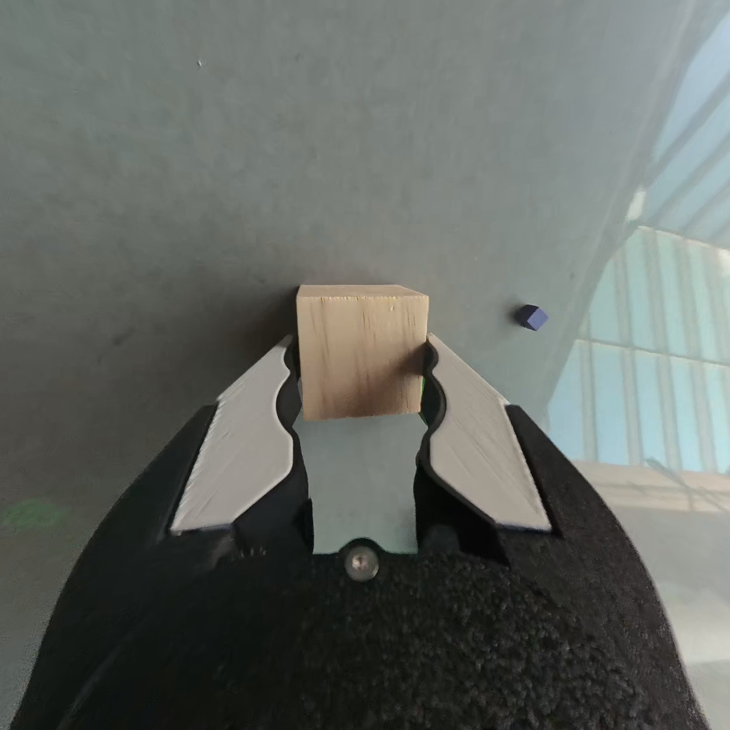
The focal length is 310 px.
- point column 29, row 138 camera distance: 4.8 inches
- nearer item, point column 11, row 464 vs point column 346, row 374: point column 346, row 374
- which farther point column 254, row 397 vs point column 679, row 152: point column 679, row 152
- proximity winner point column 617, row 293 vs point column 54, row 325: point column 54, row 325
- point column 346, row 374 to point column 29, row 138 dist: 6.2 inches
